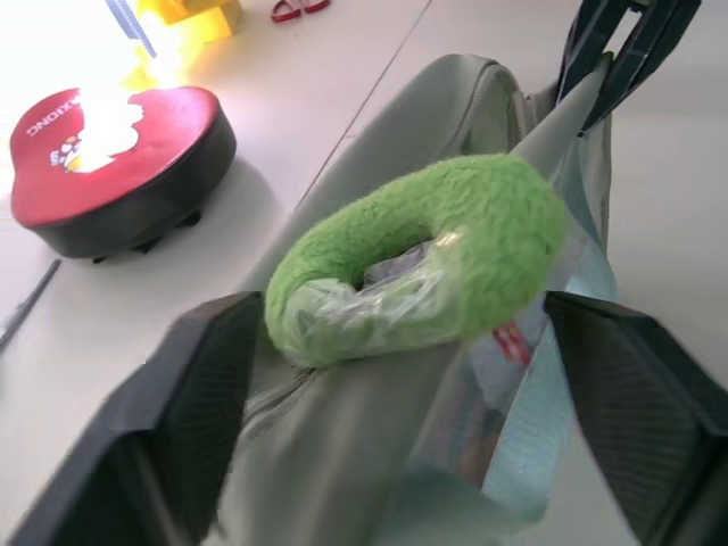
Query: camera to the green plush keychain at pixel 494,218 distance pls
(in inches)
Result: 3.1
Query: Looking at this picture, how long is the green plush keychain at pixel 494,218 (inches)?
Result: 2.5
